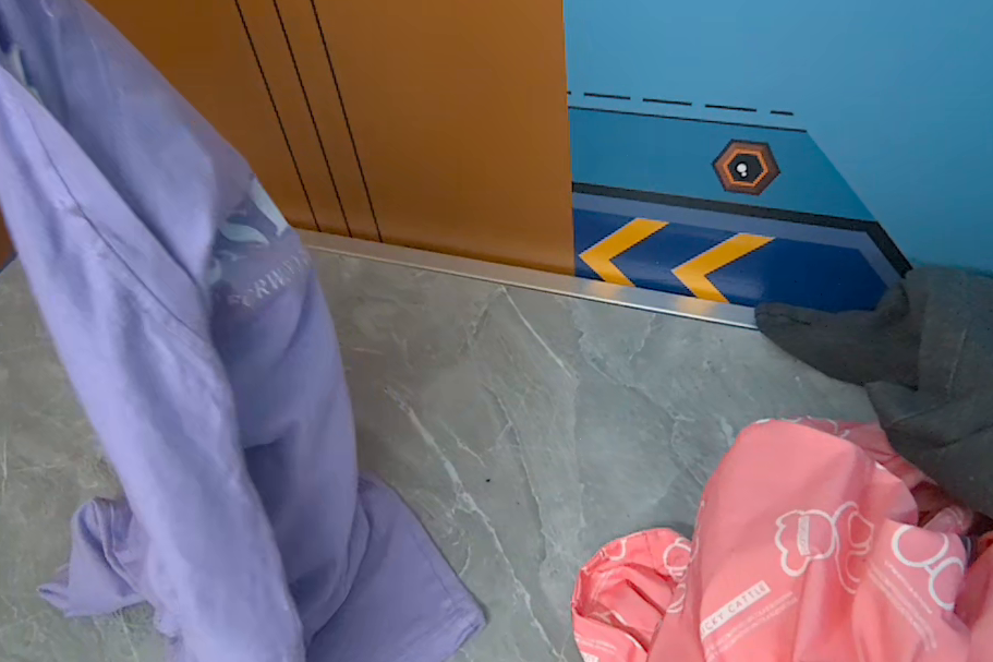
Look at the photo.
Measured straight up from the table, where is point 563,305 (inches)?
Its height is 0 in.
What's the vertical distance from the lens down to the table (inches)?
It's 18 in up.
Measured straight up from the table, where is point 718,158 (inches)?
It's 4 in up.
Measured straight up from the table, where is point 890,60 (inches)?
Its height is 8 in.
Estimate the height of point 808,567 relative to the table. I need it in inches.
Its height is 6 in.
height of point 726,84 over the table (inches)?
It's 7 in up.
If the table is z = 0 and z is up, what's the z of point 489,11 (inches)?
It's 8 in up.
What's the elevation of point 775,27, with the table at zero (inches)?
Its height is 8 in.
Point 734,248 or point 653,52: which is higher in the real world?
It's point 653,52.
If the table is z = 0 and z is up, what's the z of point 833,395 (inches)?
It's 0 in up.
